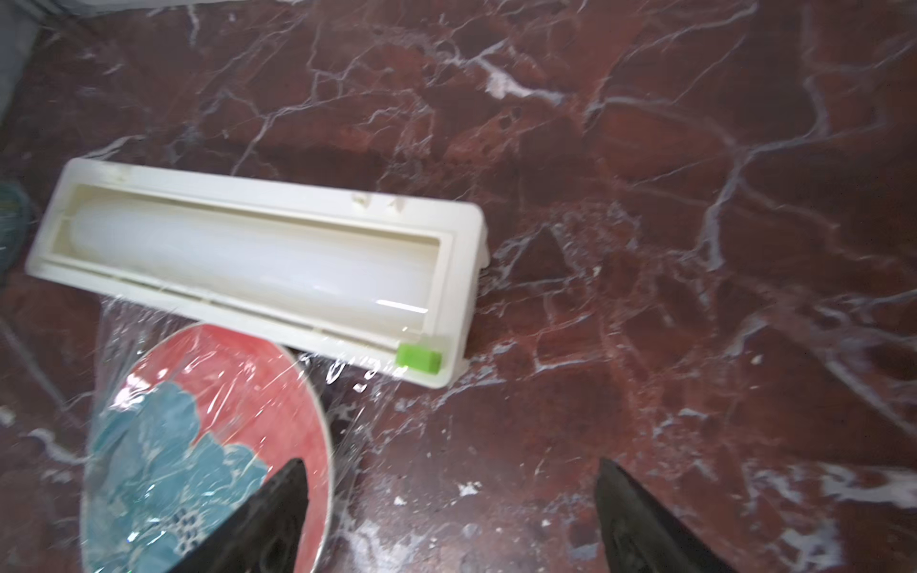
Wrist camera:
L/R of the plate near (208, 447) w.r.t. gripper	Left.
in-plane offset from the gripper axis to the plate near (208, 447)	Left by 19 centimetres, down by 13 centimetres.
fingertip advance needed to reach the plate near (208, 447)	11 centimetres.
